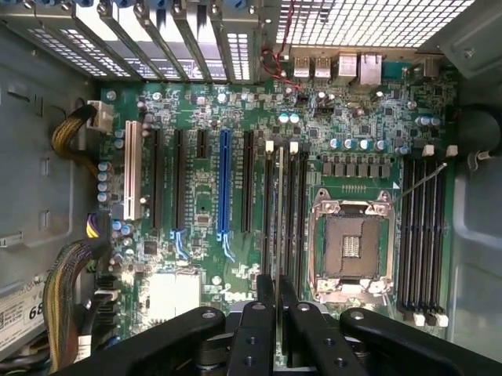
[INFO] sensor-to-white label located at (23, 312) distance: 205 mm
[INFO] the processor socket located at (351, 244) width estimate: 77 mm
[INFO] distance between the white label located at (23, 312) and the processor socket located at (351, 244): 256 mm
